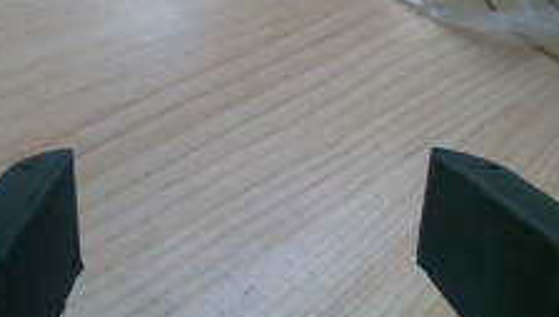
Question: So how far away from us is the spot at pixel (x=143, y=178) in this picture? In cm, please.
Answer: 18.0 centimeters

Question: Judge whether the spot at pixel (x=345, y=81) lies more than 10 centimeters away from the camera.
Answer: yes

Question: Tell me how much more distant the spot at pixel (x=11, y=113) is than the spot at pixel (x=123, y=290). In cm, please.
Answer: 2.8 centimeters

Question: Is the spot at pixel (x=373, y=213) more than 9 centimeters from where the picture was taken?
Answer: yes

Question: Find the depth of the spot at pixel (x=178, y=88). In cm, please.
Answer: 20.9 centimeters

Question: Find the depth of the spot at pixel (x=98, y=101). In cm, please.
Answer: 19.6 centimeters

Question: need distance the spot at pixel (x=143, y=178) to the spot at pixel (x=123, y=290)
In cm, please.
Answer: 4.1 centimeters

